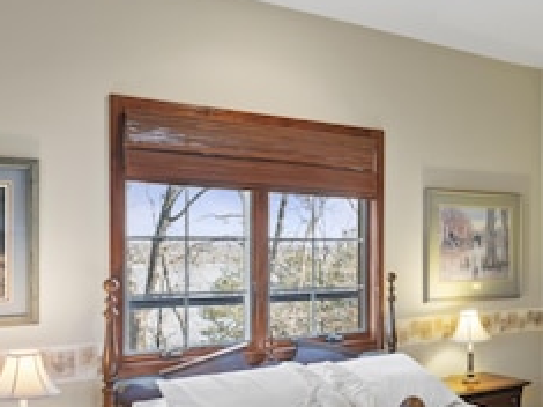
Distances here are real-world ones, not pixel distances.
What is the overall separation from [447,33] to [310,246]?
1.60 meters

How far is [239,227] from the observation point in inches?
164

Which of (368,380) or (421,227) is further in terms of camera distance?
(421,227)

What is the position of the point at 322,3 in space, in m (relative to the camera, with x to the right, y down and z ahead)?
(0.30, -1.09, 4.22)

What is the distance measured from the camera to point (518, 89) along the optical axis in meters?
5.20

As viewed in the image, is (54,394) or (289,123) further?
(289,123)

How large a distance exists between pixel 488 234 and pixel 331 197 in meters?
1.28

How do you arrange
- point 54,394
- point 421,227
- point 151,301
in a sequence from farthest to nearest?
point 421,227 → point 151,301 → point 54,394

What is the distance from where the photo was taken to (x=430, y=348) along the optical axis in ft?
15.3

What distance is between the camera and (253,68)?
422cm

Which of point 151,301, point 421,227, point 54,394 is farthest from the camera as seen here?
point 421,227

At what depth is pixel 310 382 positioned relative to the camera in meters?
3.40

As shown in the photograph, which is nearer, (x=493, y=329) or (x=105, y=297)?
(x=105, y=297)

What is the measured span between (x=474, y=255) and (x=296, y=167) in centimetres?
147

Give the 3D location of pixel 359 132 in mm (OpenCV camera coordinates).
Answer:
(540, -418, 4492)

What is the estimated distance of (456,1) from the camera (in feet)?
13.3

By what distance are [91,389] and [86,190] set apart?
938 millimetres

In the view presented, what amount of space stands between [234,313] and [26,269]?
1037mm

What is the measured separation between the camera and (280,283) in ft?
13.9

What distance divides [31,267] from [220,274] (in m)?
0.92

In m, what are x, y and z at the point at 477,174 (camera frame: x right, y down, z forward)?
(1.41, -0.20, 4.95)

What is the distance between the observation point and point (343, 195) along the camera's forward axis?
443 centimetres

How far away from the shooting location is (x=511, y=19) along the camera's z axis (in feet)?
14.0
